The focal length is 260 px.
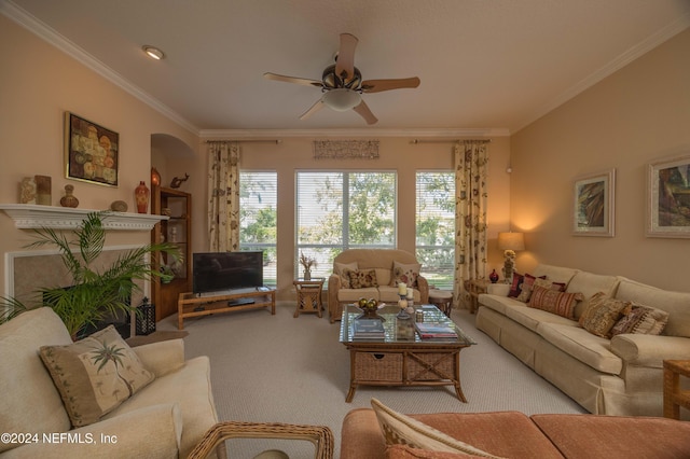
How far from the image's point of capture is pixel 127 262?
2.29 meters

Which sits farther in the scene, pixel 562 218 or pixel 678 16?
pixel 562 218

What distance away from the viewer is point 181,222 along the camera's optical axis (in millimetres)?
4586

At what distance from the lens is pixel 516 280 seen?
341 cm

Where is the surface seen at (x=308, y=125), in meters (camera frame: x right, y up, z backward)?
(-0.62, 1.77, -4.38)

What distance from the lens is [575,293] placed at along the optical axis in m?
2.68

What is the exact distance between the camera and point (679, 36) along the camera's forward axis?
2.21 m

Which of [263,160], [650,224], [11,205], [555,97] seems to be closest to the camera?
[11,205]

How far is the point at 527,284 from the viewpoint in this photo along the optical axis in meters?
3.20

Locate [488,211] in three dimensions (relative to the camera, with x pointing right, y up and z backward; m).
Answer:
(2.59, 0.32, -4.62)

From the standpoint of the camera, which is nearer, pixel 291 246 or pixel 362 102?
pixel 362 102

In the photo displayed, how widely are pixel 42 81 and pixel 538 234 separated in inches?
238

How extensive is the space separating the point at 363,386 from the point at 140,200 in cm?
340

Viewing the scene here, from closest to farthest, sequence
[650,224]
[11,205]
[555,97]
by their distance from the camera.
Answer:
[11,205] → [650,224] → [555,97]

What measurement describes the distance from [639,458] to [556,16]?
9.49 feet

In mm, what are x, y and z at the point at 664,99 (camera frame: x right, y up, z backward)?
(2908, 1182, -2338)

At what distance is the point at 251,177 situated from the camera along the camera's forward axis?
4.73 m

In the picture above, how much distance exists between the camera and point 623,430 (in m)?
1.14

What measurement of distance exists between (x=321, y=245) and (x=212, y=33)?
3292 millimetres

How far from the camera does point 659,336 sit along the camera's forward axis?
1.90 metres

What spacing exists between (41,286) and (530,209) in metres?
5.95

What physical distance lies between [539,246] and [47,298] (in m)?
5.79

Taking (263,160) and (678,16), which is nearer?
(678,16)
